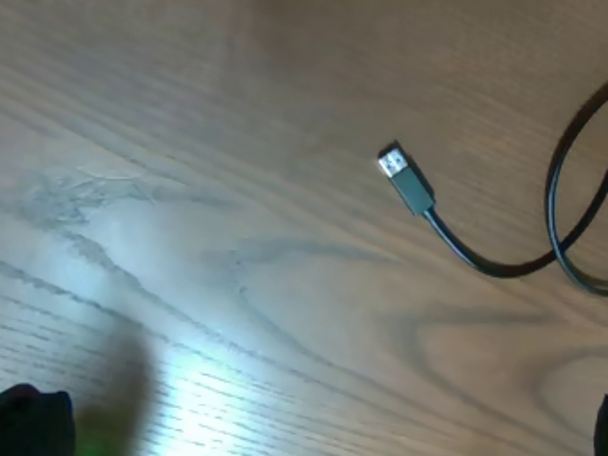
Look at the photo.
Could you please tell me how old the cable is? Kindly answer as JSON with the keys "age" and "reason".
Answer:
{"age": null, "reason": "The cable's age cannot be determined from the photo."}
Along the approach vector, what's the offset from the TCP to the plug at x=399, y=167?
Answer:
Roughly 0.230 m.
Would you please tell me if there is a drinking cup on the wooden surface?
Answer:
No, there is no drinking cup in view on the wooden surface.
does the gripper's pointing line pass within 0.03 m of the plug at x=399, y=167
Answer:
No.
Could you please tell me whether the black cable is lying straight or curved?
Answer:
The cable is curved, with a loop near the right edge of the photo.
